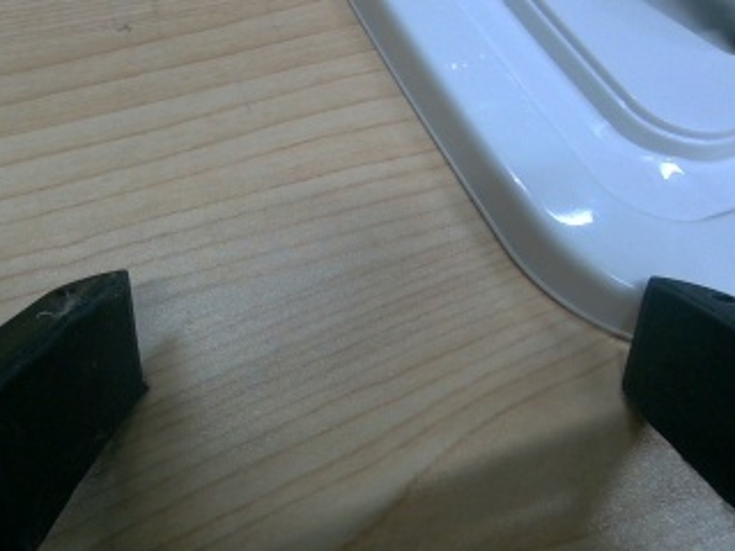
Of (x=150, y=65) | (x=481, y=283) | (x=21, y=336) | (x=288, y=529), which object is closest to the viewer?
(x=21, y=336)

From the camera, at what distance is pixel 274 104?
12.4 centimetres

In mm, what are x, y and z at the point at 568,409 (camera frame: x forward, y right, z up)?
(97, 38, -26)

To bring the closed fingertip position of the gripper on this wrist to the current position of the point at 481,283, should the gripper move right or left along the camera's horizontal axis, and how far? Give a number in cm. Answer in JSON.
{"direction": "right", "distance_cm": 2.2}

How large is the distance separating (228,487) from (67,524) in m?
0.03

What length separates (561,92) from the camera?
0.12 meters

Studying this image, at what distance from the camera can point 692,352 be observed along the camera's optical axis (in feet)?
0.24

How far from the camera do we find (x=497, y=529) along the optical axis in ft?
0.29

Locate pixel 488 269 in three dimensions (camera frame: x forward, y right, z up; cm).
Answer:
(10.8, 2.5, 0.1)

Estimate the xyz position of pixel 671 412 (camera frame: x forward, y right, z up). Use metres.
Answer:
(0.078, 0.046, -0.021)

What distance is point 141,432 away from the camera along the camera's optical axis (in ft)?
0.29

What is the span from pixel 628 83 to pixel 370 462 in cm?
10.4

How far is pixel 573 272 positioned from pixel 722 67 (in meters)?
0.07

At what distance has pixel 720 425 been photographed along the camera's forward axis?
0.07 meters

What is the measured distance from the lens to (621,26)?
0.13 m

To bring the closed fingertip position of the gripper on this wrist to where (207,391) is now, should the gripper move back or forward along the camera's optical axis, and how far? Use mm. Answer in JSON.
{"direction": "back", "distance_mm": 20}

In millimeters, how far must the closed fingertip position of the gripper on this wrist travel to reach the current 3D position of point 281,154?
43

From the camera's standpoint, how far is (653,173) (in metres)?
0.12

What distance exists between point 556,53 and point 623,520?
0.10m

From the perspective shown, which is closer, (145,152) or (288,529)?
(288,529)

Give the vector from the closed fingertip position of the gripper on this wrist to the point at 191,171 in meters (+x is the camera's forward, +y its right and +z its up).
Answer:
(0.001, -0.043, 0.032)

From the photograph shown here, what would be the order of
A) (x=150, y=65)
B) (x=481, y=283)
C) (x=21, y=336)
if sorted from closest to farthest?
(x=21, y=336), (x=481, y=283), (x=150, y=65)

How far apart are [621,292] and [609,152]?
3.6cm

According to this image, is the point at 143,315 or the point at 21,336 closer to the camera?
the point at 21,336

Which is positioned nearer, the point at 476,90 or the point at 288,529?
the point at 288,529

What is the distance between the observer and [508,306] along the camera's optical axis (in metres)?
0.10

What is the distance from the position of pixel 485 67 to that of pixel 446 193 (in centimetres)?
3.3
